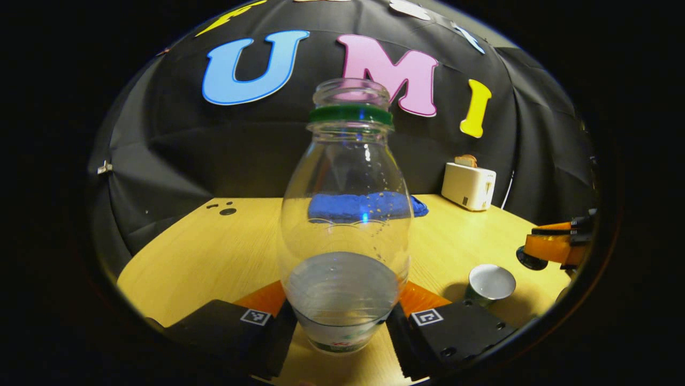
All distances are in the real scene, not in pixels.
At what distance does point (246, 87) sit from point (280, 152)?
0.257 m

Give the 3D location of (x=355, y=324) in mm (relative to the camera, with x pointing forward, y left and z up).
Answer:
(66, -7, -78)

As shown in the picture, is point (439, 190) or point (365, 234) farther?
point (439, 190)

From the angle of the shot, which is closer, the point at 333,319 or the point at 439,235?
the point at 333,319

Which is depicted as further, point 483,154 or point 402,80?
point 483,154

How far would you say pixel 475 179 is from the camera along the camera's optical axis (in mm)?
463

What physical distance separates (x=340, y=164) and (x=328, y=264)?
2.02 inches

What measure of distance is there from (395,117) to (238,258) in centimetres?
57.6

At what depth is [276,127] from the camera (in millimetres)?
423

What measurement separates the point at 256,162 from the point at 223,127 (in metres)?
0.169

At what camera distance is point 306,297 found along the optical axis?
71mm

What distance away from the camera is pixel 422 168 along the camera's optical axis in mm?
585

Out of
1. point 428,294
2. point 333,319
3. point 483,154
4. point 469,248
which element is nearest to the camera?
point 333,319

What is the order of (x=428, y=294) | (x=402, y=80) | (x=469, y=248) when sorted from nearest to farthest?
(x=428, y=294) → (x=469, y=248) → (x=402, y=80)

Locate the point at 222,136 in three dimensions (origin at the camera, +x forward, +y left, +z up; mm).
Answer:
(394, 358, 198)

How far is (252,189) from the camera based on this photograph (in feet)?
1.672

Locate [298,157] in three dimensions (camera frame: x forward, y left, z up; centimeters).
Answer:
(48.4, 13.0, 12.7)

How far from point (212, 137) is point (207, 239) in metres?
0.343

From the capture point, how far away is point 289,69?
0.336m

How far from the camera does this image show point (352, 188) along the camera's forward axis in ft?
0.243

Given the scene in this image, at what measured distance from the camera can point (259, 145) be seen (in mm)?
439

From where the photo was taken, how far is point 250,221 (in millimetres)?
377

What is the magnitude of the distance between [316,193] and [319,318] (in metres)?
0.075
